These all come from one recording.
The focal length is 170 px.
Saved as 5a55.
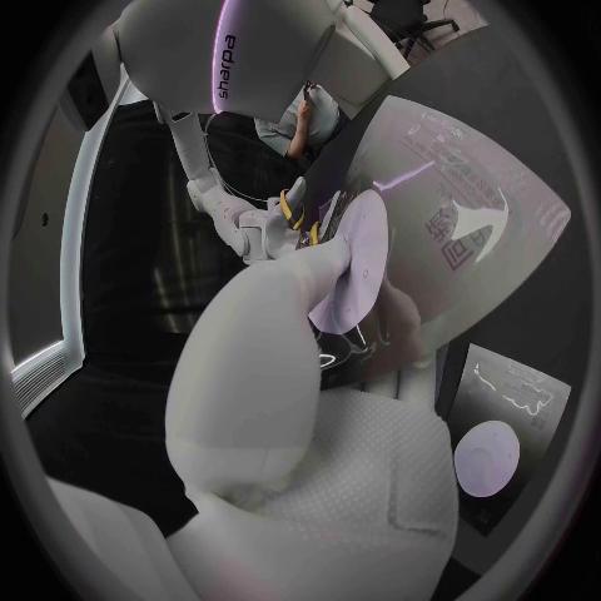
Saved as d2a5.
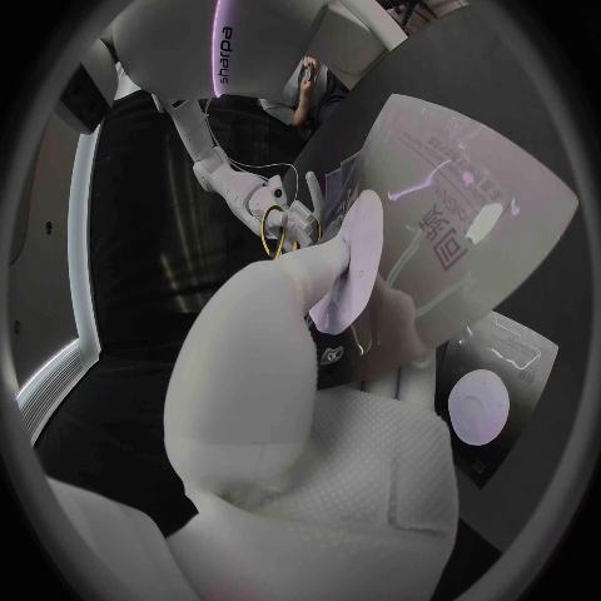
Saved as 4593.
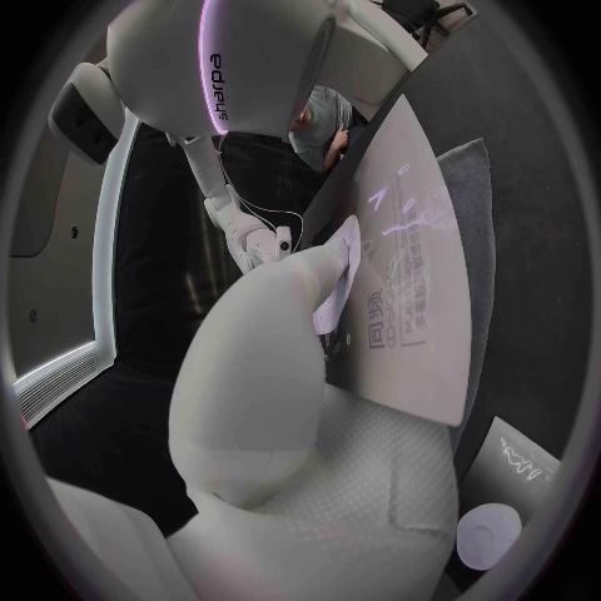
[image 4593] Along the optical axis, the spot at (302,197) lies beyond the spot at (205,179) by 66.8 centimeters.
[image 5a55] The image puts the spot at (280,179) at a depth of 106.0 centimeters.
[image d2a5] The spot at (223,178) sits 36.0 centimeters from the camera.
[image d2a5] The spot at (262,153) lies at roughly 93.7 centimeters from the camera.
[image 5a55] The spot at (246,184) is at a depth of 95.2 centimeters.
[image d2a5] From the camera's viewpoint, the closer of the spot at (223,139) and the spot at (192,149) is the spot at (192,149).
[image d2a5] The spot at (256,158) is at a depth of 92.6 centimeters.
